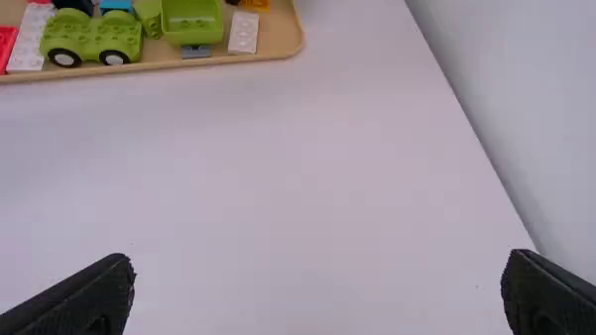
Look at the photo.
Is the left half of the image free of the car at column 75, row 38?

No

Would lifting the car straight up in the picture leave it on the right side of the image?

No

